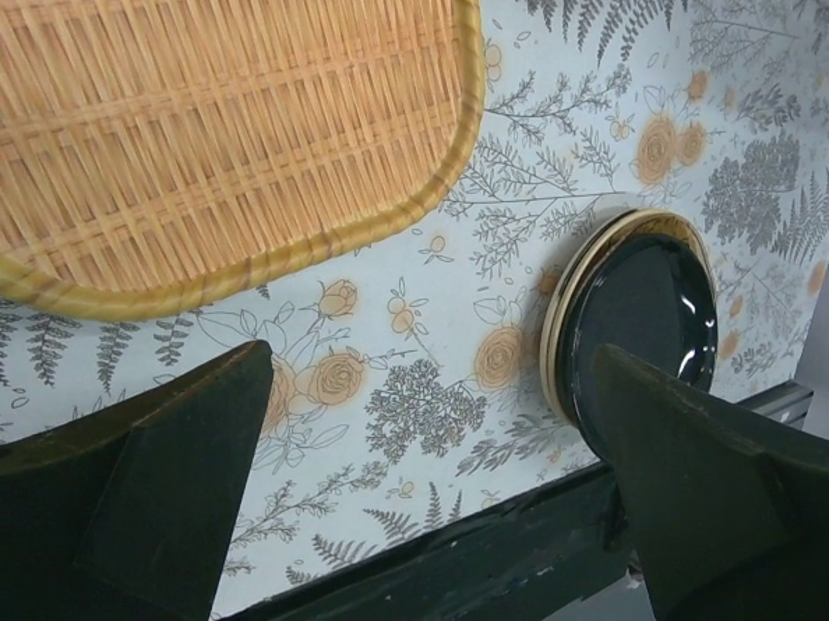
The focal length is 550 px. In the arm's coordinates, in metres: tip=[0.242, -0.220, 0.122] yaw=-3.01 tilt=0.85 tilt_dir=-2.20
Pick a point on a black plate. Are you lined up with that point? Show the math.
Black plate: pixel (644, 300)
Where the gripper would land, going straight down: (278, 276)
Error right in the image ≈ 0.232 m
Error up in the image ≈ -0.049 m
Image right, in the arm's axes = (cos(yaw), sin(yaw)) = (cos(-3.01), sin(-3.01)) = (-0.991, -0.131)
Image up, in the arm's axes = (-sin(yaw), cos(yaw)) = (0.131, -0.991)
Move = error right × image right + error up × image up = 0.232 × (-0.991, -0.131) + (-0.049) × (0.131, -0.991) = (-0.236, 0.018) m
Goal = tip + move = (0.242, -0.220) + (-0.236, 0.018) = (0.006, -0.202) m
Distance to move = √((-0.236)² + 0.018²) = 0.237 m
Lined up (within 0.02 m)? 0.237 ≥ 0.02, so no
